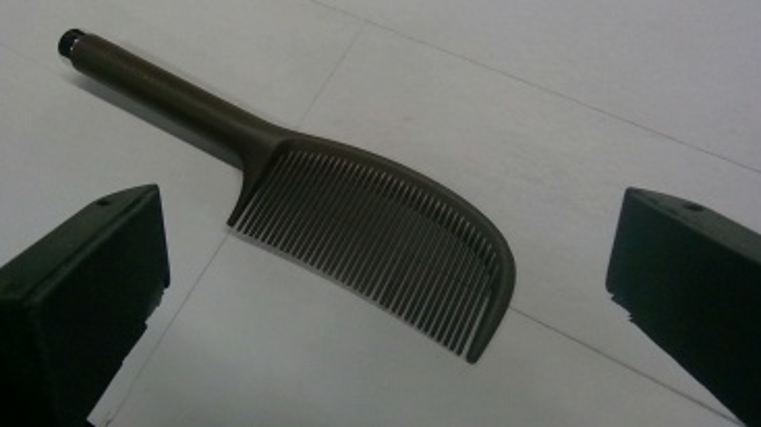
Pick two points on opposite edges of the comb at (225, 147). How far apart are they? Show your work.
True size ≈ 21.2 cm
Edge pixels: (69, 61), (509, 303)
Size in the image = √((509 − 69)² + (303 − 61)²) = 502 px
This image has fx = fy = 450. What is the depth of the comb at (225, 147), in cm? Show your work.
Distance from the camera = focal length × true size / size in the image = 450 × 21.2 / 502 = 19.0 cm
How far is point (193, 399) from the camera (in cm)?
16.2
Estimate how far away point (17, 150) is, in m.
0.206
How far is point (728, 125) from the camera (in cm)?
18.3
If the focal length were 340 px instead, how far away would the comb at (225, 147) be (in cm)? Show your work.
Distance from the camera = focal length × true size / size in the image = 340 × 21.2 / 502 = 14.4 cm
